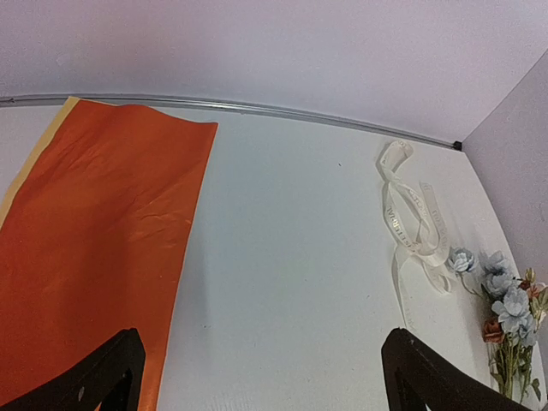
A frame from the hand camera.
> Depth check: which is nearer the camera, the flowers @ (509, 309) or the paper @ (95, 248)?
paper
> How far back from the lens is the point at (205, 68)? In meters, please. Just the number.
0.454
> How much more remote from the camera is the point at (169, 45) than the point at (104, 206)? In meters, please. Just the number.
0.076
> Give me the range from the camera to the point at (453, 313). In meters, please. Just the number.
0.394
